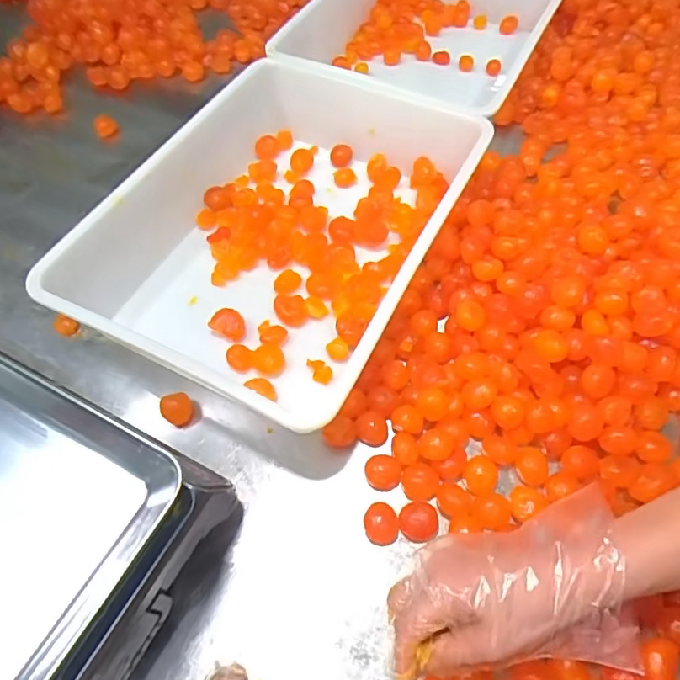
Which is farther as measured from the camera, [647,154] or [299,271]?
[647,154]

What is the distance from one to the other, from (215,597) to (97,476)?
151 millimetres

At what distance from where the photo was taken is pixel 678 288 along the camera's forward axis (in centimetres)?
50.4

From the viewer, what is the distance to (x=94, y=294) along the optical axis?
1.618 feet

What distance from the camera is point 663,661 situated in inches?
14.37

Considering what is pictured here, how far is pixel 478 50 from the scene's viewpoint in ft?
2.599

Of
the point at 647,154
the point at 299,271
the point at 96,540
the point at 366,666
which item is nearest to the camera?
the point at 96,540

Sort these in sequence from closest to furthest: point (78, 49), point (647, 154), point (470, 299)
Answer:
point (470, 299)
point (647, 154)
point (78, 49)

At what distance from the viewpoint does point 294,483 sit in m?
0.459

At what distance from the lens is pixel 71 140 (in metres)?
0.687

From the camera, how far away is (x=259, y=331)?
20.65 inches

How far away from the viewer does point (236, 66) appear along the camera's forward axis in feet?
2.569

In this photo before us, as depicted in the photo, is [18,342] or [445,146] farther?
[445,146]

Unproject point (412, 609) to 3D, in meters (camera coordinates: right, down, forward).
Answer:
(0.049, 0.183, 0.347)

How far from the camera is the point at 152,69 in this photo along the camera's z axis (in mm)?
758

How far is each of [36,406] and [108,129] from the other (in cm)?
49.5

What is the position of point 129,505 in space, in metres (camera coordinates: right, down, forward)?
(-0.129, 0.101, 0.312)

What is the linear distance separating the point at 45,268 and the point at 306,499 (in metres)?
0.308

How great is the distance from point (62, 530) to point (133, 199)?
34.0cm

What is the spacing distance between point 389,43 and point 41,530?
0.778m

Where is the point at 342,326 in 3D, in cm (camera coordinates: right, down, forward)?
(0.2, -1.3, 51.2)

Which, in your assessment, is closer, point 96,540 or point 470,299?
point 96,540

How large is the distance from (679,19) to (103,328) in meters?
0.948
